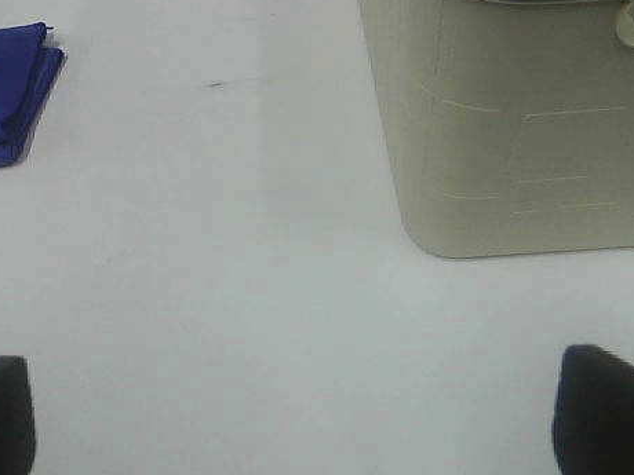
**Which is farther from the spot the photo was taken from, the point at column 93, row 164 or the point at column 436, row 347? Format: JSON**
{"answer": "point at column 93, row 164"}

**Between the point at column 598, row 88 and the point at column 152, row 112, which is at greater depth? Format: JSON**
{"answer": "point at column 152, row 112"}

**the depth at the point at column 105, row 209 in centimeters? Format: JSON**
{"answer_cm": 46.9}

